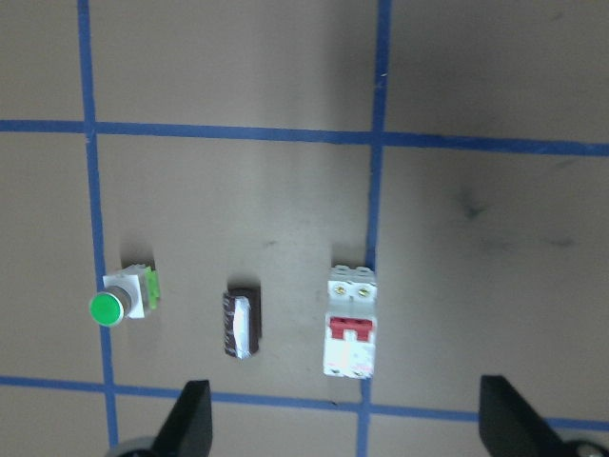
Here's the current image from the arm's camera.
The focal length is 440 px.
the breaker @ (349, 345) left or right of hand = right
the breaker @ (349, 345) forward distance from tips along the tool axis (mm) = 169
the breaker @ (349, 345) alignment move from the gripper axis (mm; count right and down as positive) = 20, 48
